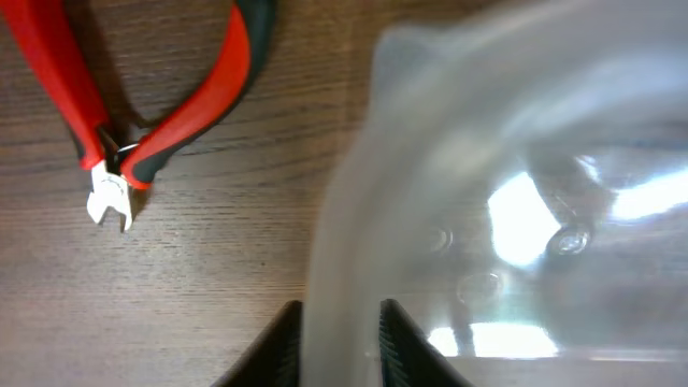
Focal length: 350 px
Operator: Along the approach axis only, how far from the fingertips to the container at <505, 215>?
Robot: 2.2 in
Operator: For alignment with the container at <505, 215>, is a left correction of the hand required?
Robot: No
